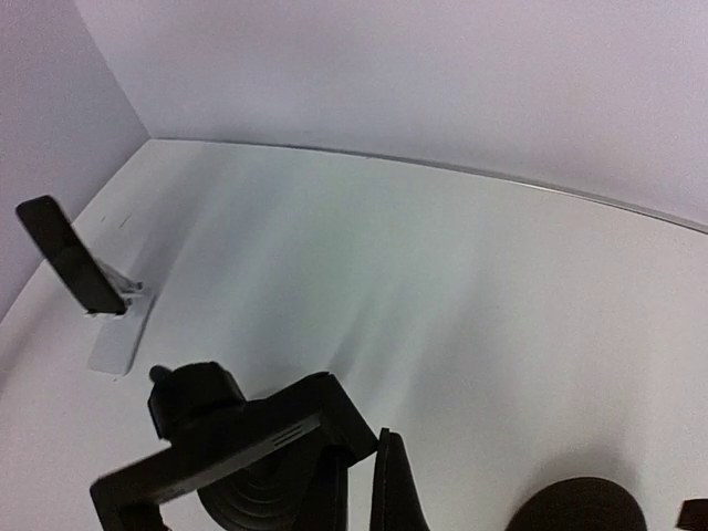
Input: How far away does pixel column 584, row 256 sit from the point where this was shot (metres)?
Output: ~0.321 metres
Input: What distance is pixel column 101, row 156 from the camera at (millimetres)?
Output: ~585 millimetres
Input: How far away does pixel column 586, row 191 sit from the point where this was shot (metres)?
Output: ~0.384 metres
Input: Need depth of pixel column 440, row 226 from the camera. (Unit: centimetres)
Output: ~38.0 centimetres
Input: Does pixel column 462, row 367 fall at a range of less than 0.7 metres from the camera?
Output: yes
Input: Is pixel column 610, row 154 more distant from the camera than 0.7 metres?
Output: no
